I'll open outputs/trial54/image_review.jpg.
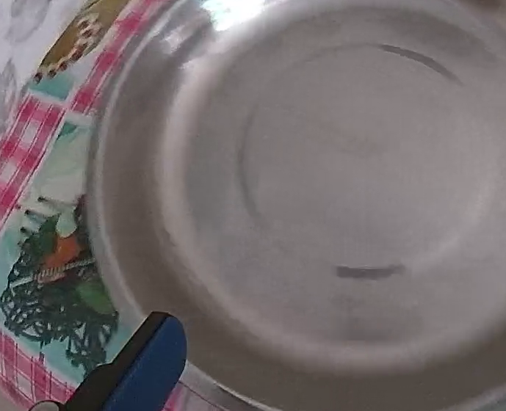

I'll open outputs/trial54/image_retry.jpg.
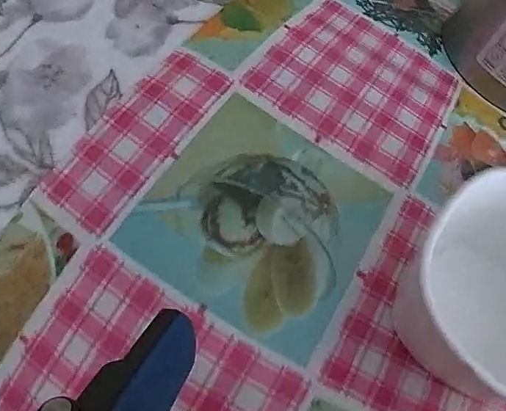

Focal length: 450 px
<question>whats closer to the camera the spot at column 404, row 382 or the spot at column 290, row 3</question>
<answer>the spot at column 404, row 382</answer>
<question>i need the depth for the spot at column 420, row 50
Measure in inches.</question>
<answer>approximately 13 inches</answer>
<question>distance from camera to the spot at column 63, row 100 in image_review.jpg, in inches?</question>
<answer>approximately 10 inches</answer>
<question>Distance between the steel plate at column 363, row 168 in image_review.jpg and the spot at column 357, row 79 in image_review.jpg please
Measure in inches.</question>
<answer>approximately 2 inches</answer>
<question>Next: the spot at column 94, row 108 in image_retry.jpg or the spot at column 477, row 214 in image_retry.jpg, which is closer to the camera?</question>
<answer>the spot at column 477, row 214 in image_retry.jpg</answer>
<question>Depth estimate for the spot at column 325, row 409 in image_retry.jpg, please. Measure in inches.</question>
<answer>approximately 8 inches</answer>
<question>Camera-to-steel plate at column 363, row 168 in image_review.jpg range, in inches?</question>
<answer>approximately 7 inches</answer>
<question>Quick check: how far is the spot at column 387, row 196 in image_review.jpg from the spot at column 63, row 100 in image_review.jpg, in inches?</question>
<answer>approximately 8 inches</answer>
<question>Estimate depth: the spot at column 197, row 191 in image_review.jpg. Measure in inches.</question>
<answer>approximately 8 inches</answer>
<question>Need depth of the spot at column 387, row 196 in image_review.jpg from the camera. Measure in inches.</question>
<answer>approximately 7 inches</answer>
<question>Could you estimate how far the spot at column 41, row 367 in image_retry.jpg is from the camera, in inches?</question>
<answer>approximately 7 inches</answer>
